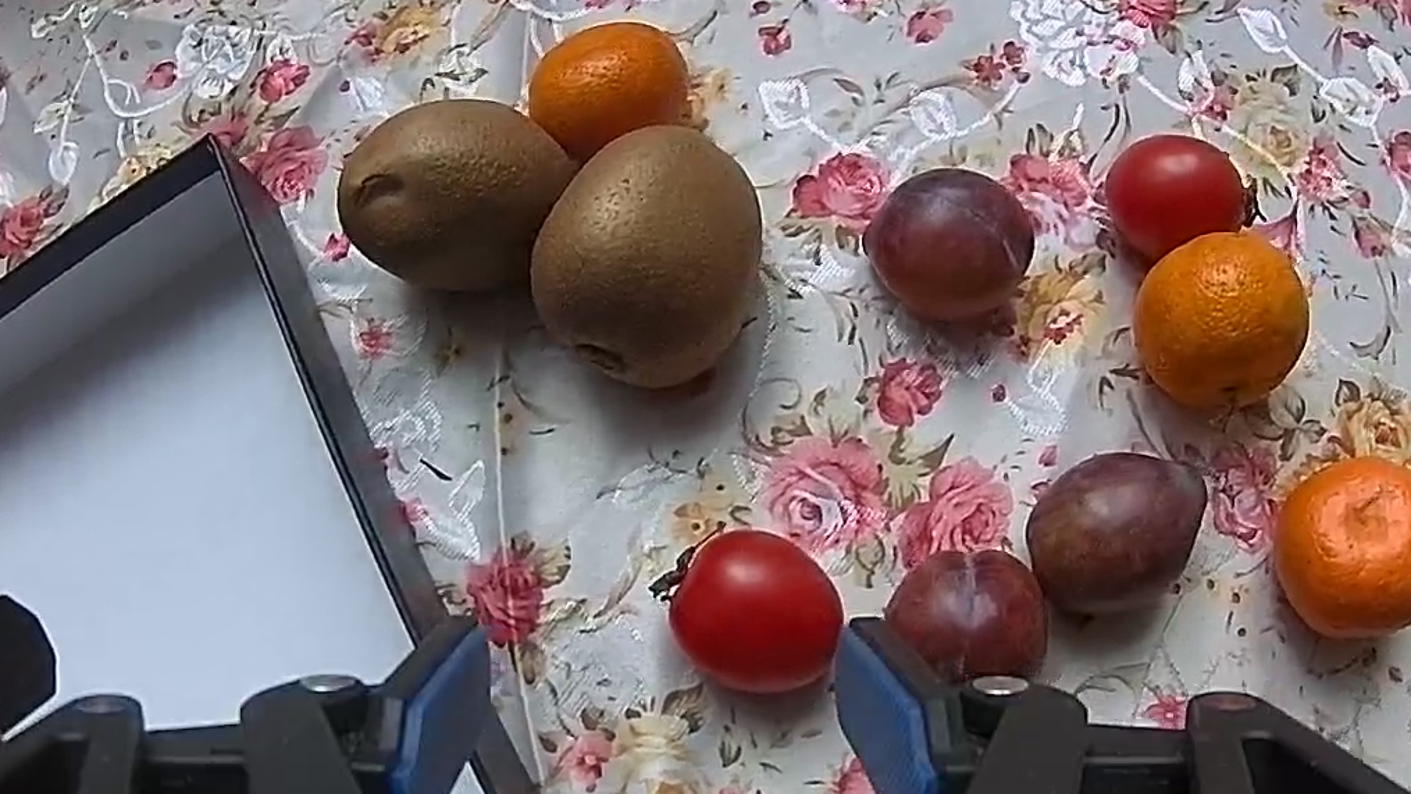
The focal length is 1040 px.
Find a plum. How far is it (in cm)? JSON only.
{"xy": [964, 612], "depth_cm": 19.4}
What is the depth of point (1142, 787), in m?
0.082
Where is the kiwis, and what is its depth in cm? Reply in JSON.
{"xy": [452, 193], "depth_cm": 21.8}
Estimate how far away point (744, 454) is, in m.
0.237
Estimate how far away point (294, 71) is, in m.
0.287
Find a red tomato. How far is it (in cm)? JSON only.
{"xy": [754, 608], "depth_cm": 20.3}
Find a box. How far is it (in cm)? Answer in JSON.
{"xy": [113, 476], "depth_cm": 25.4}
